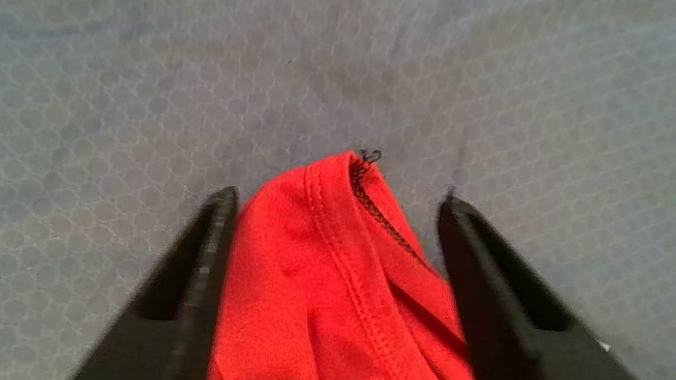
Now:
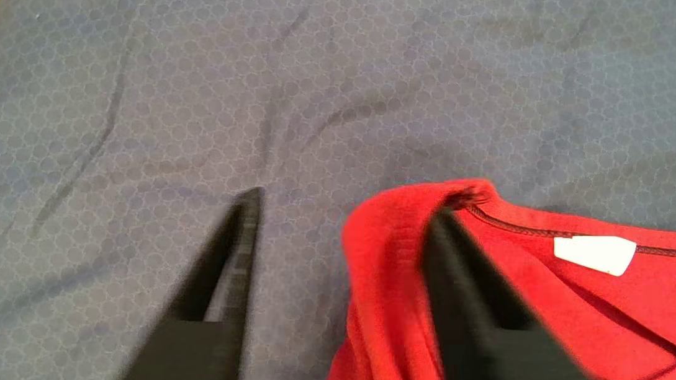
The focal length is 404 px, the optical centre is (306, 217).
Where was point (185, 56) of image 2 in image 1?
out of view
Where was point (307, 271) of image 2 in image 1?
[157, 126]
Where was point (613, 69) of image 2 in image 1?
out of view
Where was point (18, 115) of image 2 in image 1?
out of view
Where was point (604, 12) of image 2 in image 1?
out of view
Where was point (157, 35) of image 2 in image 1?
out of view
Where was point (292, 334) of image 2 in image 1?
[138, 208]
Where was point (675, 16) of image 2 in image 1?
out of view
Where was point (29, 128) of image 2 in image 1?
out of view
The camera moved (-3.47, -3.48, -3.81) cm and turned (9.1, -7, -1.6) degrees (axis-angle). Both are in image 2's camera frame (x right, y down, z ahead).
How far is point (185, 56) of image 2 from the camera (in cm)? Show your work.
In image 1: out of view, so can't triangulate
Estimated depth ≈ 18.5 cm
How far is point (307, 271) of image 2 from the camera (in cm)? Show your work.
In image 1: (157, 126)
Lens distortion: small
Without the rotation = (157, 126) rotated by (-9.1, 7, 1.6) degrees = (215, 191)
Shift in x = 215 - 307 = -92 px
Pixels from centre = 215 - 306 = -91 px
Depth = (focal length * move right - pixels from centre * move ahead) / shift = (404 * (-3.47) - (-91) * (-3.81)) / (-92) = (-1401.88 - 346.71) / (-92) = -1748.59 / (-92) = 19.0 cm
